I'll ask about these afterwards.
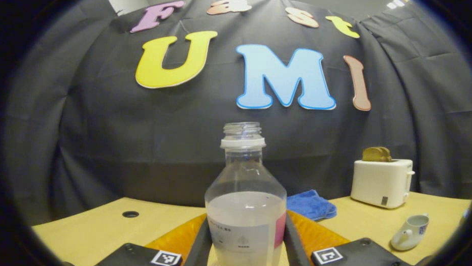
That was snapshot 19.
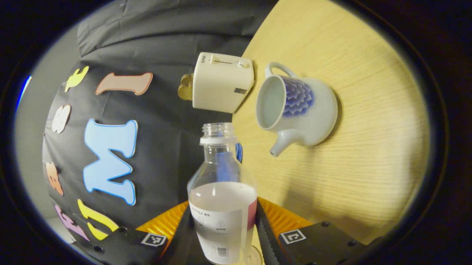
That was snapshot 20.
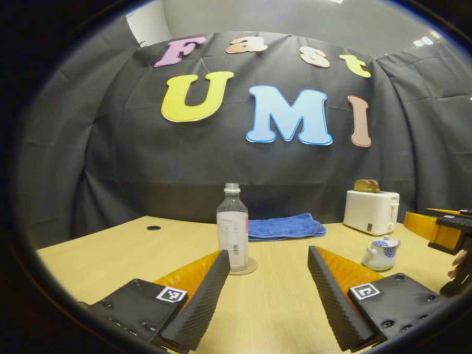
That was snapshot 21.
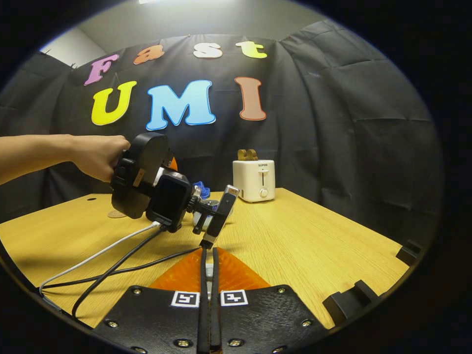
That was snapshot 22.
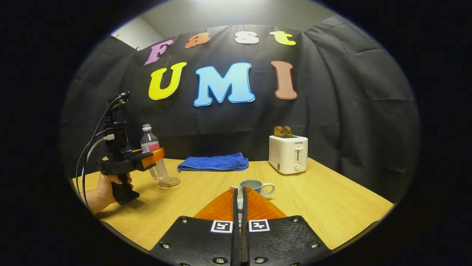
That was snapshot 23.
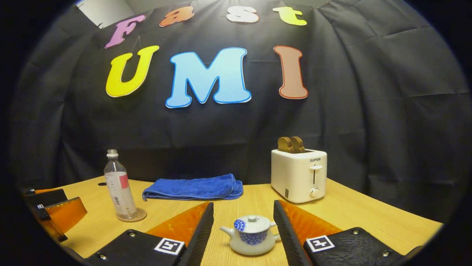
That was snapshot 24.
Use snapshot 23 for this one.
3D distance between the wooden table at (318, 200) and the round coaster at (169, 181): 51.2 cm
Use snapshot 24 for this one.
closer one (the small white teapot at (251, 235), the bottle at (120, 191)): the small white teapot
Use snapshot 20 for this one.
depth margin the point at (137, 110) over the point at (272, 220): 38.2 cm
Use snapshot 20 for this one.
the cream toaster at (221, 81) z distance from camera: 33.1 cm
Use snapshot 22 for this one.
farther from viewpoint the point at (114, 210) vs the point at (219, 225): the point at (114, 210)
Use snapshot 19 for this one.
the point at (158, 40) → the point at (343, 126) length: 95.2 cm
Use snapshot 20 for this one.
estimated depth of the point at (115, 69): 46.5 cm
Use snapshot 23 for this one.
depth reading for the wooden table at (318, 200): 22.1 cm
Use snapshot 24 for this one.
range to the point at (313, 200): 37.4 cm
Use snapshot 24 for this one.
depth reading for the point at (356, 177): 50.7 cm
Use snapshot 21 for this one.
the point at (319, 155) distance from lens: 65.0 cm
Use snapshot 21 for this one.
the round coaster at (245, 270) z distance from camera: 32.7 cm
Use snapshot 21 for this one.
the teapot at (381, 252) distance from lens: 20.7 cm
